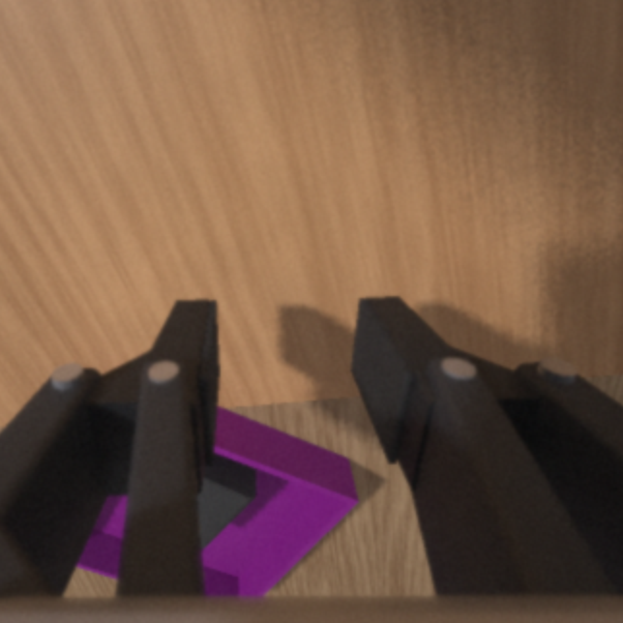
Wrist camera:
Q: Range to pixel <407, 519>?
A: About 7.2 inches from the camera.
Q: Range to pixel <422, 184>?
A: About 4.2 inches from the camera.
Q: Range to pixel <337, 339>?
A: About 5.2 inches from the camera.
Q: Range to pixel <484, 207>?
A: About 4.5 inches from the camera.
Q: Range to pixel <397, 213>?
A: About 4.4 inches from the camera.
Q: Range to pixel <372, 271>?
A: About 4.7 inches from the camera.
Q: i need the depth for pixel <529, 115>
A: The depth is 4.0 inches.
